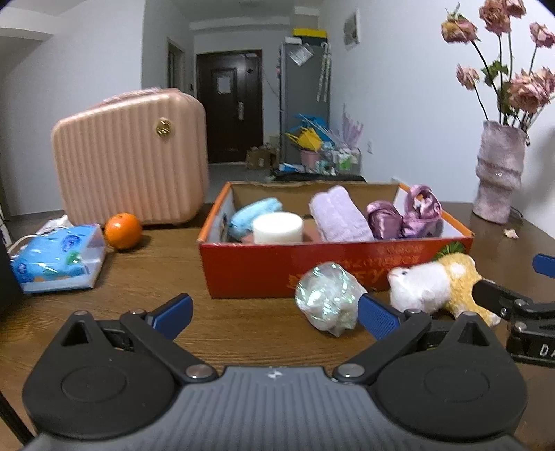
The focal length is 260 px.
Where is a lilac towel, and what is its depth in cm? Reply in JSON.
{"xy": [340, 221], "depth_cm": 28.9}
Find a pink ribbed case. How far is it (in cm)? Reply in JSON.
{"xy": [118, 162], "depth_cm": 37.5}
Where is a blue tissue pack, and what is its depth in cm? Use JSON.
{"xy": [66, 259], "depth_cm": 25.4}
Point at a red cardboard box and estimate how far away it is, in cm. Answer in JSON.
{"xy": [238, 270], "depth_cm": 26.1}
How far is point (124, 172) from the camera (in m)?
0.385
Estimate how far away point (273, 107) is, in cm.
428.3
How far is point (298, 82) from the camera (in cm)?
256.7
